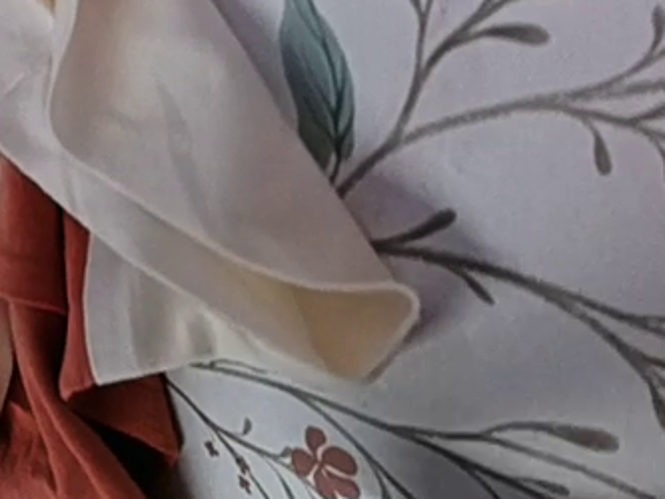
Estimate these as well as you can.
The camera's distance to the point at <170, 264> comes out to 3.4 inches.
The camera's distance to the point at <174, 86> comes out to 3.7 inches.
The camera's distance to the point at <322, 272> comes out to 3.4 inches.
The camera's distance to the point at <630, 140> comes out to 2.5 inches.
The camera's distance to the point at <660, 32> comes out to 2.3 inches.
The camera's distance to the point at <20, 130> comes out to 4.3 inches.
The distance between the lens and the point at <644, 366> is 2.7 inches.
